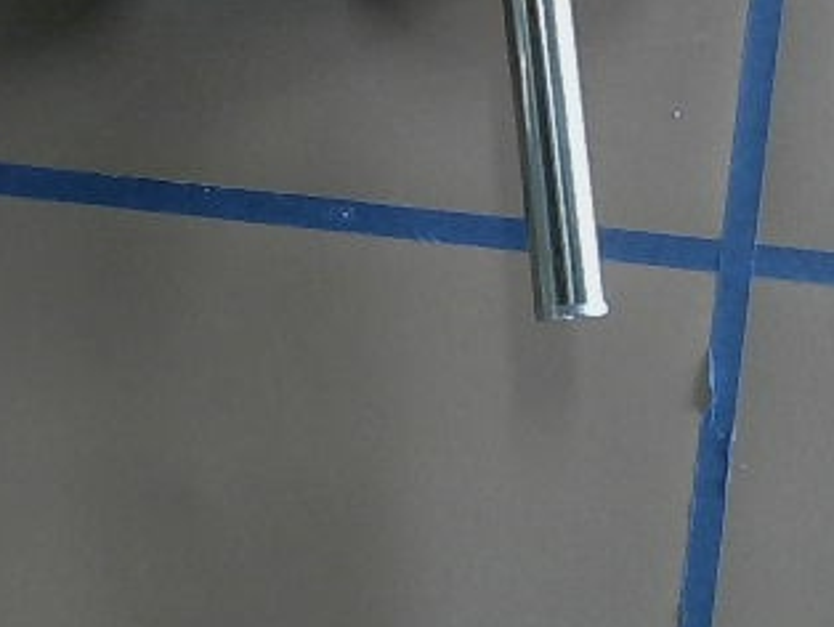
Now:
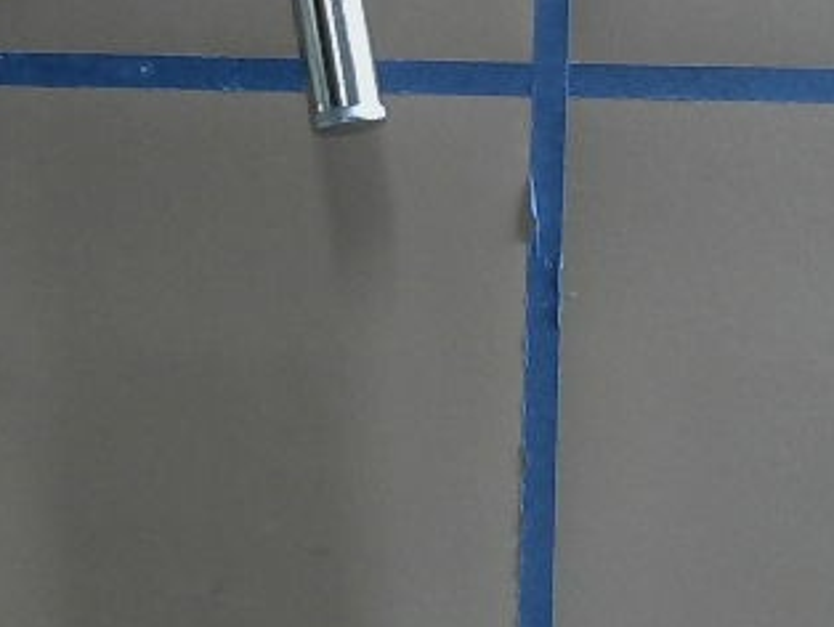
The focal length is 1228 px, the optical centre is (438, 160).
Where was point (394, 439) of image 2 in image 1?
[558, 589]
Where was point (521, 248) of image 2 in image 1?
[696, 417]
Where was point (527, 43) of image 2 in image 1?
[717, 221]
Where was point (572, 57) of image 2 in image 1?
[759, 238]
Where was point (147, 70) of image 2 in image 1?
[348, 215]
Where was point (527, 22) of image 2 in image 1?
[719, 200]
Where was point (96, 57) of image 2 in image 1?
[300, 198]
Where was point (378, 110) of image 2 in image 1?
[602, 307]
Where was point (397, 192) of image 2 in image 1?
[580, 353]
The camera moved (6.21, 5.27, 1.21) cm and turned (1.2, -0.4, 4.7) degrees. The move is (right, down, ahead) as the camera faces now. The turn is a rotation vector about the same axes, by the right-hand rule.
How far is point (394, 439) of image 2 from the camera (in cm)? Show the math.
Same point in image 1: (558, 589)
Lens distortion: small
Corrected for the turn = (558, 589) rotated by (-1.2, 0.4, -4.7) degrees = (604, 607)
Disparity in x = 604 − 394 = 210 px
Pixels from centre = 604 − 438 = 166 px
Depth = (focal length × move right − pixels from centre × move ahead) ÷ disparity = (1228 × 6.21 − 166 × 1.21) ÷ 210 = (7625.88 − 200.86) ÷ 210 = 7425.02 ÷ 210 = 35.4 cm
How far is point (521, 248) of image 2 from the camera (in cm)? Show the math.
Same point in image 1: (696, 417)
Lens distortion: small
Corrected for the turn = (696, 417) rotated by (-1.2, 0.4, -4.7) degrees = (728, 422)
Disparity in x = 728 − 521 = 207 px
Pixels from centre = 728 − 438 = 290 px
Depth = (focal length × move right − pixels from centre × move ahead) ÷ disparity = (1228 × 6.21 − 290 × 1.21) ÷ 207 = (7625.88 − 350.9) ÷ 207 = 7274.98 ÷ 207 = 35.1 cm
